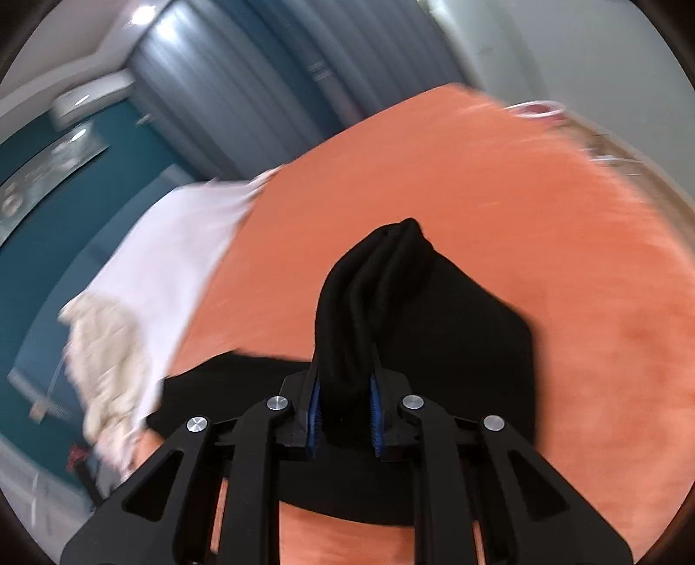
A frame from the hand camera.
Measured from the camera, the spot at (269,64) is 5 feet away.
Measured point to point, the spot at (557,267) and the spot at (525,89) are 7 feet apart.
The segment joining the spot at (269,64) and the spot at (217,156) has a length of 3 feet.
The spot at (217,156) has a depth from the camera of 7 feet.
